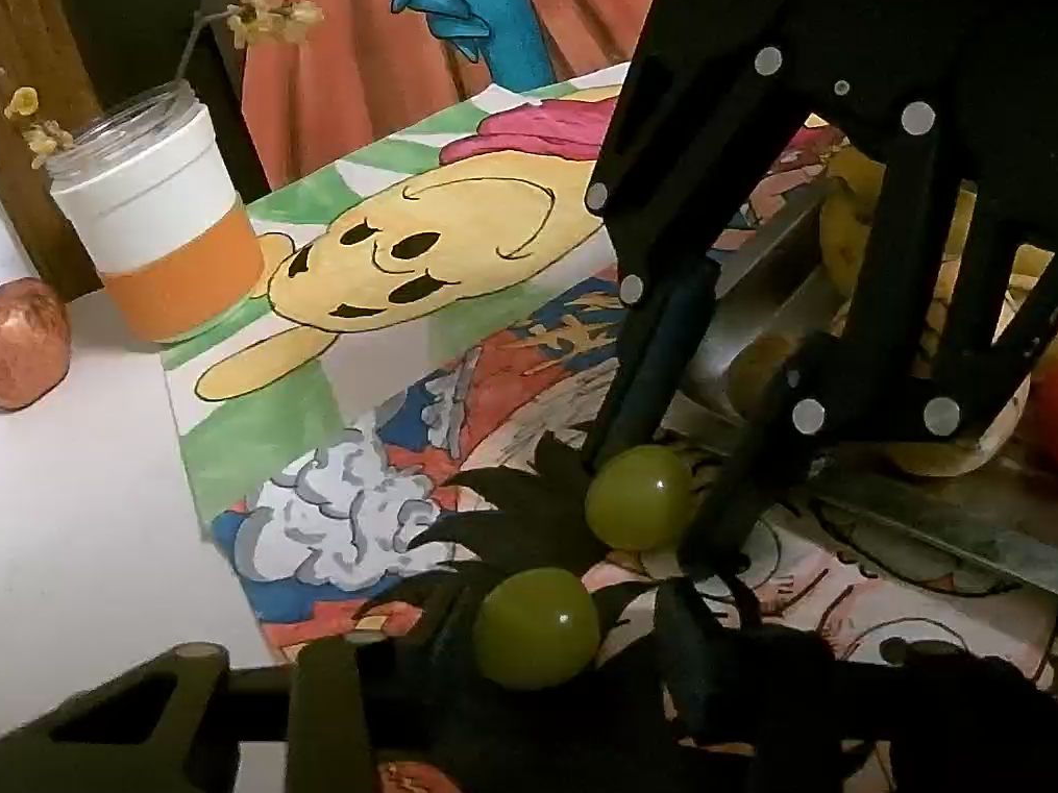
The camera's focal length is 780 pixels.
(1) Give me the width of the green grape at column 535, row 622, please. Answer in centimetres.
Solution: 2.6
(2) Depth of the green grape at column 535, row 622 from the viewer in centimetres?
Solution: 15.3
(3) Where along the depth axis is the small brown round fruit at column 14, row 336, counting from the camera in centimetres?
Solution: 30.1
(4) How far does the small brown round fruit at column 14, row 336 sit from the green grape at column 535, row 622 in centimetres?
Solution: 30.6
